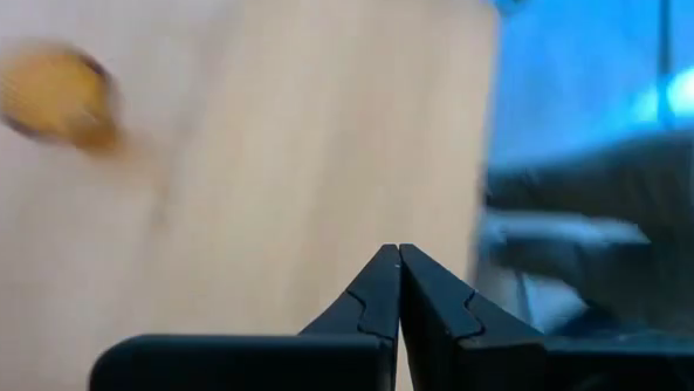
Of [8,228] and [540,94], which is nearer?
[8,228]

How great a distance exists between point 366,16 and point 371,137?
0.091 meters

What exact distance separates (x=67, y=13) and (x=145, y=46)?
0.224ft

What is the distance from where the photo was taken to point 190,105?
369 millimetres

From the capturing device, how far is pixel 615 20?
1845 millimetres

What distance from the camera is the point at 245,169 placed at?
22.9cm

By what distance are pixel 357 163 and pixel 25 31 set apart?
0.326m

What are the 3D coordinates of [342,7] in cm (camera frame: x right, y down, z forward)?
(-0.3, -13.3, 26.7)

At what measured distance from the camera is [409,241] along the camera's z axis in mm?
253

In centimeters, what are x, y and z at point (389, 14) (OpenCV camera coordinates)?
(3.1, -13.4, 27.8)

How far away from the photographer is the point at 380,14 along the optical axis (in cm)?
27.6

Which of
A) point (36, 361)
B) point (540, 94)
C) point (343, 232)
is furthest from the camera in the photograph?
point (540, 94)

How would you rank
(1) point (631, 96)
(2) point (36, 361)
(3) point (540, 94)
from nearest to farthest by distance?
(2) point (36, 361)
(3) point (540, 94)
(1) point (631, 96)

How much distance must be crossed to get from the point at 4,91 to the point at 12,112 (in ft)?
0.051

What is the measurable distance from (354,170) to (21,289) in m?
0.284

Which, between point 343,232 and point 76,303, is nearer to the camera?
point 343,232

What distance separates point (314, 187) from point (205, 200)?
64mm

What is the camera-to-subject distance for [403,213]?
255 mm

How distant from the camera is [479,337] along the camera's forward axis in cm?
5.7

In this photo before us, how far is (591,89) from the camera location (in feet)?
5.598

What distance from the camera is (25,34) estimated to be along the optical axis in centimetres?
33.8

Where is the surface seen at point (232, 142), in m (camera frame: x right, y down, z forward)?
(-0.069, -0.032, 0.229)

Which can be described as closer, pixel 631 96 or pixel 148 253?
pixel 148 253
